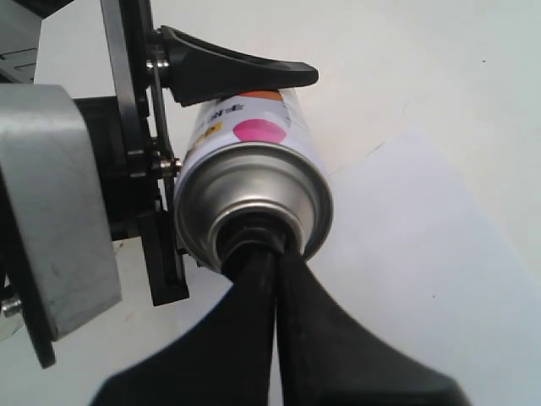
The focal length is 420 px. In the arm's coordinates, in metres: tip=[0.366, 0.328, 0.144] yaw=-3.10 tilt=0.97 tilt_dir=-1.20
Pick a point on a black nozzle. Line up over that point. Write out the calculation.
Black nozzle: at (243, 227)
Where the gripper would land: (378, 372)
Offset right in the image ~ -0.008 m
Offset up in the image ~ 0.023 m
Image right, in the arm's axes = (cos(yaw), sin(yaw)) = (cos(-3.10), sin(-3.10)) = (-0.999, -0.042)
Image up, in the arm's axes = (-sin(yaw), cos(yaw)) = (0.042, -0.999)
Move = offset right * image right + offset up * image up = -0.008 * (-0.999, -0.042) + 0.023 * (0.042, -0.999) = (0.009, -0.023) m
New position = tip + move = (0.366, 0.328) + (0.009, -0.023) = (0.375, 0.305) m
Length of the move = sqrt(0.009**2 + (-0.023)**2) = 0.025 m
Lined up before the move (within 0.02 m)? 0.025 >= 0.02, so no
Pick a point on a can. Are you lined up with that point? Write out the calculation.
Can: at (254, 181)
Where the gripper would land: (378, 372)
Offset right in the image ~ -0.005 m
Offset up in the image ~ 0.039 m
Image right, in the arm's axes = (cos(yaw), sin(yaw)) = (cos(-3.10), sin(-3.10)) = (-0.999, -0.042)
Image up, in the arm's axes = (-sin(yaw), cos(yaw)) = (0.042, -0.999)
Move = offset right * image right + offset up * image up = -0.005 * (-0.999, -0.042) + 0.039 * (0.042, -0.999) = (0.007, -0.039) m
New position = tip + move = (0.366, 0.328) + (0.007, -0.039) = (0.373, 0.289) m
Length of the move = sqrt(0.007**2 + (-0.039)**2) = 0.040 m
Lined up (within 0.02 m)? 0.040 >= 0.02, so no
